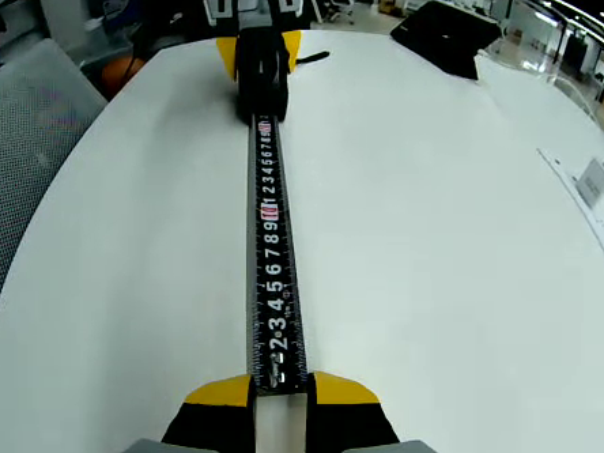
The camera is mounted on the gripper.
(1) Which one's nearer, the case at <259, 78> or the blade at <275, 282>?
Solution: the blade
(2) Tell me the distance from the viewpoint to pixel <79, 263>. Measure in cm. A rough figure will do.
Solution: 16 centimetres
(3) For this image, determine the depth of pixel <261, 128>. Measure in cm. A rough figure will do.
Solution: 23 centimetres
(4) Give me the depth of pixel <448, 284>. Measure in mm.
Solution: 161 millimetres
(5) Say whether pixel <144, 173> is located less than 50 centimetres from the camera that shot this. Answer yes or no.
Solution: yes
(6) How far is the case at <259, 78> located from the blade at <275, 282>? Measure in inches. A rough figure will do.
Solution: 7 inches
